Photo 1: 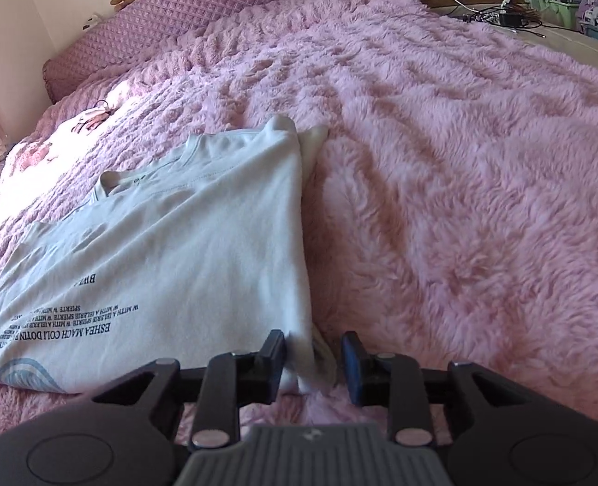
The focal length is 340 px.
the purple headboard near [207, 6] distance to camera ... 1.55 metres.
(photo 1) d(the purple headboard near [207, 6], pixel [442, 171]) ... 1.92 metres.
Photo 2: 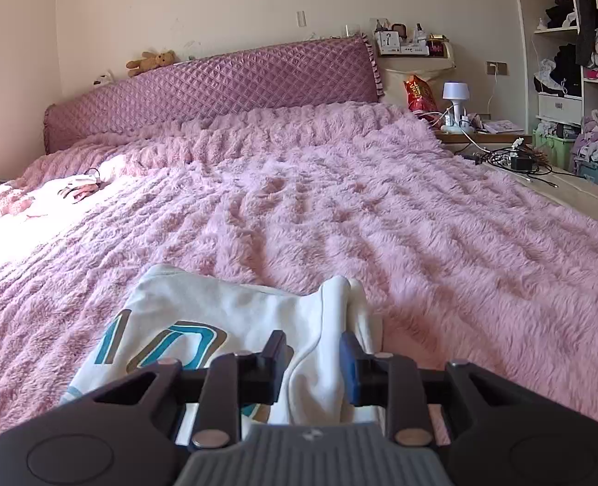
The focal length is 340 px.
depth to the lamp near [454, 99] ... 1.17 metres.
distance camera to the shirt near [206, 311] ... 0.28 metres.
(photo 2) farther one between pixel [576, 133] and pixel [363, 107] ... Pixel [576, 133].
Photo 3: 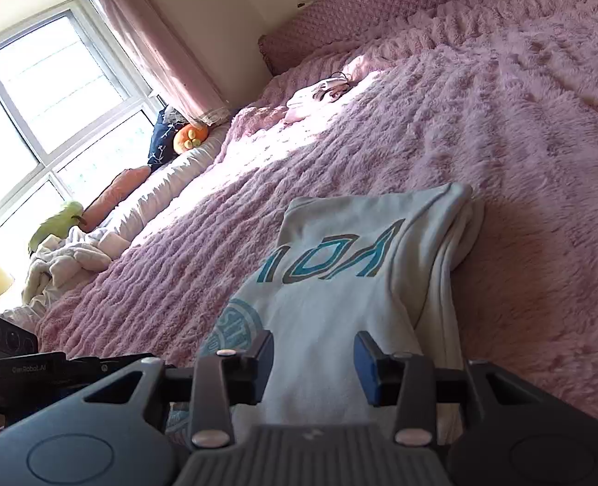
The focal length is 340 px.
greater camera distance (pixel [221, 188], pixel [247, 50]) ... Pixel [247, 50].
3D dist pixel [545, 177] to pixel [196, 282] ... 0.51 metres.
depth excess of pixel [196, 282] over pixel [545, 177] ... 0.28 metres.
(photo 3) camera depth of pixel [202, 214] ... 0.88 metres.
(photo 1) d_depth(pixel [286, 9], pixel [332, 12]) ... 0.23 metres.
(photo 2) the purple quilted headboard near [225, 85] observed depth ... 1.74 metres.
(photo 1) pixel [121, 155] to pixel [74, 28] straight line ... 2.19 metres.
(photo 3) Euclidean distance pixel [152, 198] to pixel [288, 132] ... 0.73 metres.
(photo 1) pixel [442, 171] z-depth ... 0.24 metres.
